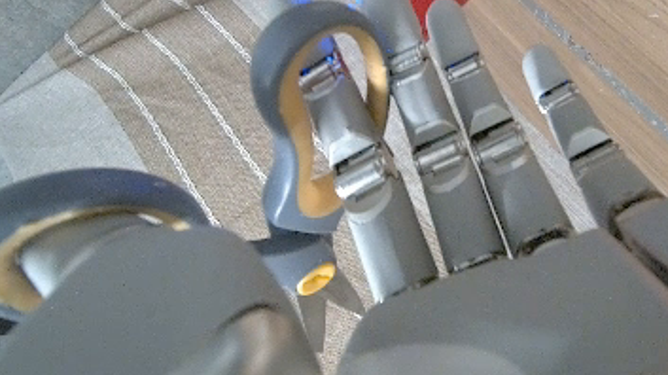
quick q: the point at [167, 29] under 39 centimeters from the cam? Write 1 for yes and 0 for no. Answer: 0
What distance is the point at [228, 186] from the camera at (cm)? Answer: 80.5 centimeters
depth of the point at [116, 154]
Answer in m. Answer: 0.924 meters
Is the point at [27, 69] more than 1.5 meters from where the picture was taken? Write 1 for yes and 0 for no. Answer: 0
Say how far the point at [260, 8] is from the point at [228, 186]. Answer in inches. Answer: 13.1 inches
